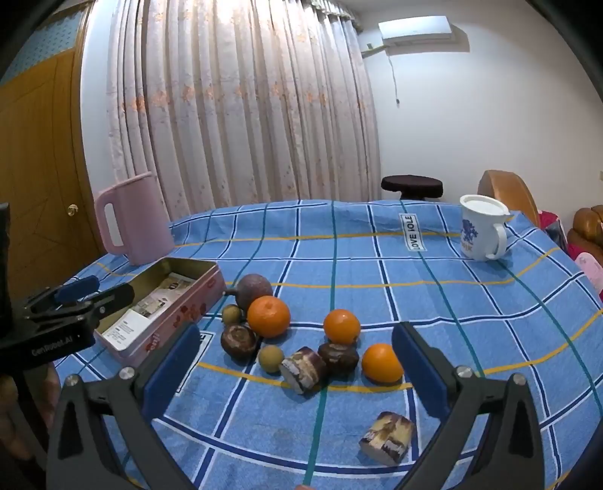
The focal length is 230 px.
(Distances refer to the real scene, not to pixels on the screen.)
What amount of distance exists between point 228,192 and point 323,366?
1.31m

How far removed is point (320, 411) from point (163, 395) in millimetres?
138

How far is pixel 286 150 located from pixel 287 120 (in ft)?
0.79

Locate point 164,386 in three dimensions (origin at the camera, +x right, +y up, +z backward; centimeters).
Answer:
(-4.9, -4.8, -6.7)

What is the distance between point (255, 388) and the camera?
18.8 cm

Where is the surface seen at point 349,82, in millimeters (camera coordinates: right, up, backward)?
(549, 1736, -1745)

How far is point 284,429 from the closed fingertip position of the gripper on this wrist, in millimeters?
102

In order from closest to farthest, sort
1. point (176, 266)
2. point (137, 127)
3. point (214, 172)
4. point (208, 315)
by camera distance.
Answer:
point (208, 315) → point (176, 266) → point (137, 127) → point (214, 172)

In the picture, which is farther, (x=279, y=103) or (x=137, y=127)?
(x=279, y=103)

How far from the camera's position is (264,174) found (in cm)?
143.8

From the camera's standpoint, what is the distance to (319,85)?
151.6 cm

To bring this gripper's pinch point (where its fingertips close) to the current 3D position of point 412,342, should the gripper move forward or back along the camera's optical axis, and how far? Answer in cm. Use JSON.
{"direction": "back", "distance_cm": 4.3}

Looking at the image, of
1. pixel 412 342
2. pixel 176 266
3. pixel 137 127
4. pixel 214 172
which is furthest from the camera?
pixel 214 172

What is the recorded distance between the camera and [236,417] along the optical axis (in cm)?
15.8

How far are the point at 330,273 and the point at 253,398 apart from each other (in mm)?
221

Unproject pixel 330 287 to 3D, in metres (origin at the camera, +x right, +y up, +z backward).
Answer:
(0.050, -0.041, -0.320)

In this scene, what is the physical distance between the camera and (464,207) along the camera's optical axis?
0.31 metres

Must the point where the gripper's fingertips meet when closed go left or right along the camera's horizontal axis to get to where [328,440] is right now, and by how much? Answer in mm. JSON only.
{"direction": "right", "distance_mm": 25}

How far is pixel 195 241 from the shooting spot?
1.820 feet

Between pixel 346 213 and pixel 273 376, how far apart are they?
35.0 cm

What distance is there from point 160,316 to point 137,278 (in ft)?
0.52

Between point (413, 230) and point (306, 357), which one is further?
point (413, 230)

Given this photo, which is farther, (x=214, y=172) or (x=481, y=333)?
(x=214, y=172)

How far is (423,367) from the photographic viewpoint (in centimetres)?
7.3

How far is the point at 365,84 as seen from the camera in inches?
74.16

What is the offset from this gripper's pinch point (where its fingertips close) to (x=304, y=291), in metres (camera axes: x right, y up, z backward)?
(0.013, -0.010, -0.188)

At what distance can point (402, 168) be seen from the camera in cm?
226.6
